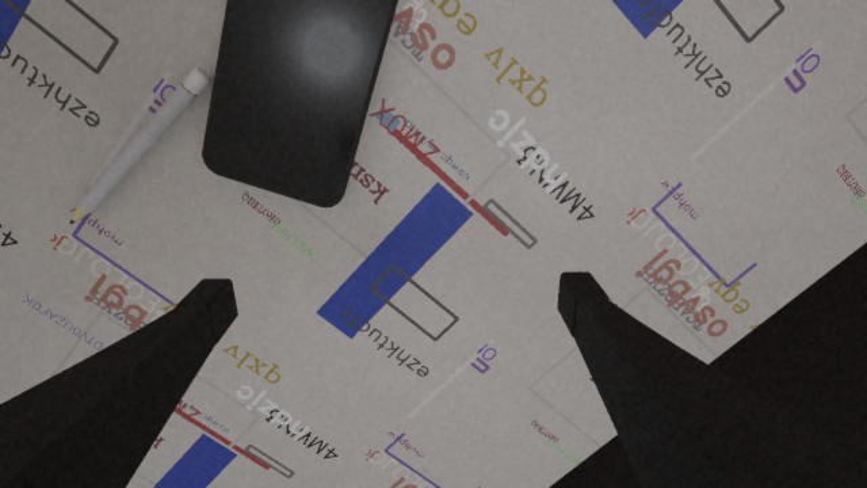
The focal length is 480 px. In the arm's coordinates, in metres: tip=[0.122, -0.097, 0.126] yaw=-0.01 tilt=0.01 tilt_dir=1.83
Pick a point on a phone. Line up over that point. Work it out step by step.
Phone: at (294, 92)
Where the gripper would land: (411, 191)
Error right in the image ≈ -0.057 m
Error up in the image ≈ 0.053 m
Image right, in the arm's axes = (cos(yaw), sin(yaw)) = (cos(-0.01), sin(-0.01)) = (1.000, -0.010)
Image up, in the arm's axes = (-sin(yaw), cos(yaw)) = (0.010, 1.000)
Move = error right × image right + error up × image up = -0.057 × (1.000, -0.010) + 0.053 × (0.010, 1.000) = (-0.056, 0.054) m
Goal = tip + move = (0.122, -0.097) + (-0.056, 0.054) = (0.066, -0.043) m
Distance to move = √((-0.056)² + 0.054²) = 0.078 m
Lined up already (within 0.02 m)? 0.078 ≥ 0.02, so no
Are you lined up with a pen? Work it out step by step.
Pen: at (142, 143)
Where the gripper would land: (411, 191)
Error right in the image ≈ -0.137 m
Error up in the image ≈ 0.030 m
Image right, in the arm's axes = (cos(yaw), sin(yaw)) = (cos(-0.01), sin(-0.01)) = (1.000, -0.010)
Image up, in the arm's axes = (-sin(yaw), cos(yaw)) = (0.010, 1.000)
Move = error right × image right + error up × image up = -0.137 × (1.000, -0.010) + 0.030 × (0.010, 1.000) = (-0.137, 0.031) m
Goal = tip + move = (0.122, -0.097) + (-0.137, 0.031) = (-0.015, -0.066) m
Distance to move = √((-0.137)² + 0.031²) = 0.140 m
Lined up (within 0.02 m)? 0.140 ≥ 0.02, so no
